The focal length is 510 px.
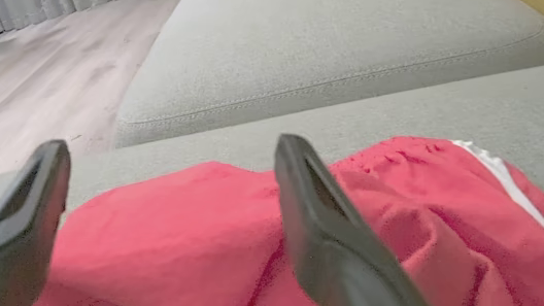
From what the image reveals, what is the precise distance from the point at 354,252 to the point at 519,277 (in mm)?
153

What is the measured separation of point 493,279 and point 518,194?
67 mm

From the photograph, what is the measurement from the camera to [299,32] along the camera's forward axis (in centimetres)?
69.7

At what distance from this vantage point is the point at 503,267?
21.3cm

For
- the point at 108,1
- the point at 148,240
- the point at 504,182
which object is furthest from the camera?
the point at 108,1

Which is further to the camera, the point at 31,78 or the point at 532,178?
the point at 31,78

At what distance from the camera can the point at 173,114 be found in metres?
0.638

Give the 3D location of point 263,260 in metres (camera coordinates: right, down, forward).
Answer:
(-0.004, 0.042, 0.206)

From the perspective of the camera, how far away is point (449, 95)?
42.6cm

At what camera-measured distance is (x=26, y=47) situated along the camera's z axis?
289.1cm

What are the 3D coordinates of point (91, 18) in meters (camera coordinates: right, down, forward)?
(-1.197, -0.902, 3.202)

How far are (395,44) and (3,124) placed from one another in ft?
5.284

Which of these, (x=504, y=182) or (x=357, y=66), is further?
(x=357, y=66)

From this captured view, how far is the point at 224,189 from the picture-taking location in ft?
0.780

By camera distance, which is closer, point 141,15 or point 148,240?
point 148,240

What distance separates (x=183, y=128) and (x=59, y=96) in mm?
1478

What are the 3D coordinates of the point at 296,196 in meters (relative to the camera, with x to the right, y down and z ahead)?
(0.004, 0.008, 0.093)

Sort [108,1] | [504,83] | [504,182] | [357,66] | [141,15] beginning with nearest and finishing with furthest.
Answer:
[504,182] → [504,83] → [357,66] → [141,15] → [108,1]

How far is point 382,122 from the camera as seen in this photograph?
0.402m

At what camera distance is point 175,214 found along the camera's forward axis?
0.762ft

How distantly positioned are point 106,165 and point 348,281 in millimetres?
396

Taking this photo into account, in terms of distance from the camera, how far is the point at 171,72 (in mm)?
700

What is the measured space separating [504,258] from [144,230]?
144 mm
